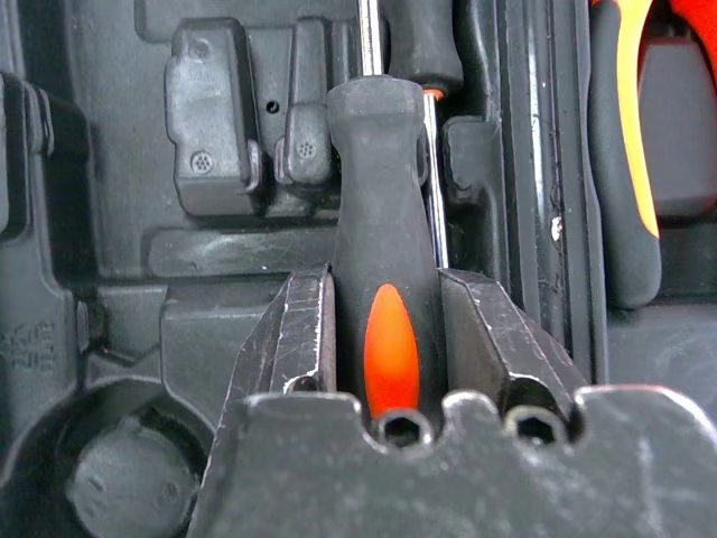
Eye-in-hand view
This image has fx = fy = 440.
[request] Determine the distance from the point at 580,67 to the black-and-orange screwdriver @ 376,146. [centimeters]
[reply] approx 5.9 cm
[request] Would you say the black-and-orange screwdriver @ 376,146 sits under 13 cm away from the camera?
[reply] Yes.
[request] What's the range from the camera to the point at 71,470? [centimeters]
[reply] Depth: 11.6 cm.
